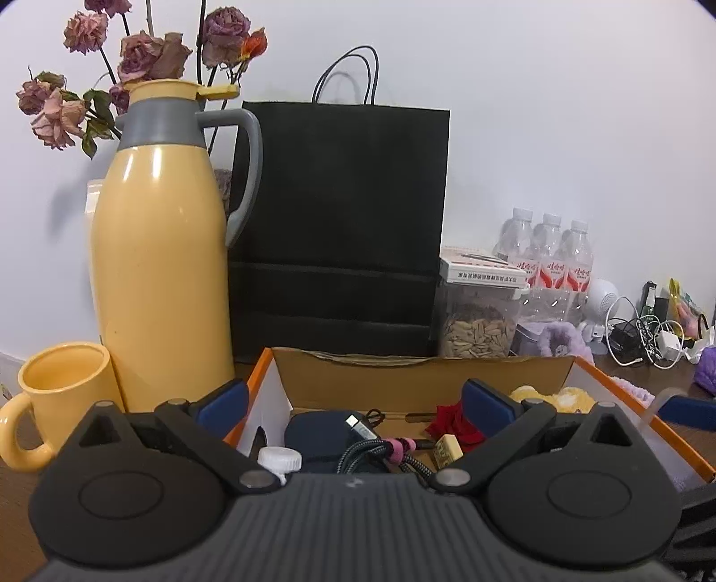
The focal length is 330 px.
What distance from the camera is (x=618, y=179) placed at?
1.569ft

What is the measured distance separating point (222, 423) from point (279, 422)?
0.520ft

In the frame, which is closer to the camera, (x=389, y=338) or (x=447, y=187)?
(x=389, y=338)

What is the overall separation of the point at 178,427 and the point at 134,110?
28.2cm

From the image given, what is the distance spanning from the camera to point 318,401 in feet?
1.00

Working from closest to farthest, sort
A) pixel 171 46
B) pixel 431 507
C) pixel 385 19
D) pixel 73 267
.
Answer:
pixel 431 507 → pixel 171 46 → pixel 385 19 → pixel 73 267

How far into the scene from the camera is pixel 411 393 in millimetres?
306

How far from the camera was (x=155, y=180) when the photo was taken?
0.22 m

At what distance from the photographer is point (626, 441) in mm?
62

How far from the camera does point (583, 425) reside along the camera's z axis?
72 millimetres

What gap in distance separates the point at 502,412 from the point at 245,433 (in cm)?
15.4

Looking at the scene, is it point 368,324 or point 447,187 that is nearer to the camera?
point 368,324

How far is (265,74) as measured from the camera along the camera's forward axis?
41.0cm

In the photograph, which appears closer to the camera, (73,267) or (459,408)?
(459,408)

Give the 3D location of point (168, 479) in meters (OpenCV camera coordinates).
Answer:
(-0.037, 0.036, 0.052)

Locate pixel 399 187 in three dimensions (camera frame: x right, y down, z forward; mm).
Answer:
(49, -127, 364)

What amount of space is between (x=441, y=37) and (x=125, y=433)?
59.9cm

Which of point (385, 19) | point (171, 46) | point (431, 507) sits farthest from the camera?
point (385, 19)

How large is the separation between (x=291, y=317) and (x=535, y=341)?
1.050ft

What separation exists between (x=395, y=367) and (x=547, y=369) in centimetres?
16.9

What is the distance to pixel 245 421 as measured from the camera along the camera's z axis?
0.635 ft

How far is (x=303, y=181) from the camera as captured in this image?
366 millimetres

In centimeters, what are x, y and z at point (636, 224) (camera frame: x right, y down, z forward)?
(59.0, -15.7, 50.6)
